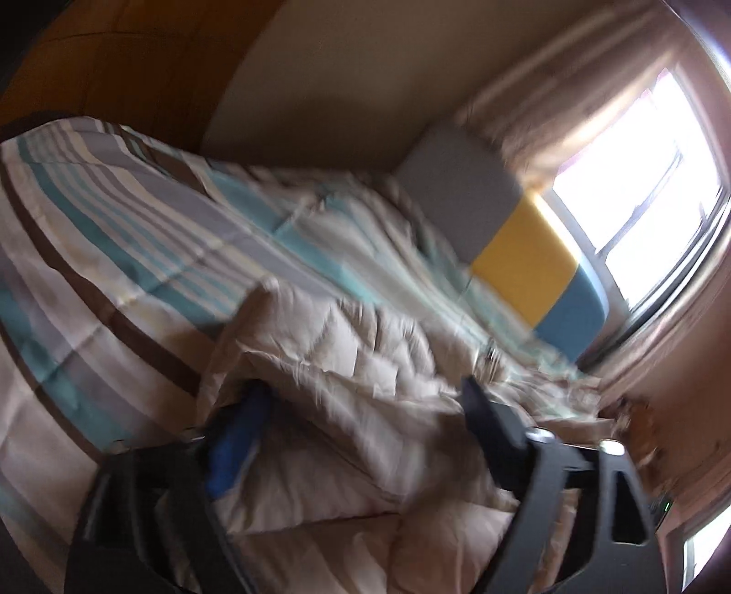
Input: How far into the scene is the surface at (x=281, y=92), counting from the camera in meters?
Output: 0.967 m.
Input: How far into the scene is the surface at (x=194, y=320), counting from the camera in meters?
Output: 0.201 m.
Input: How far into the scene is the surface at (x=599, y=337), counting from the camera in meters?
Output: 1.217 m.
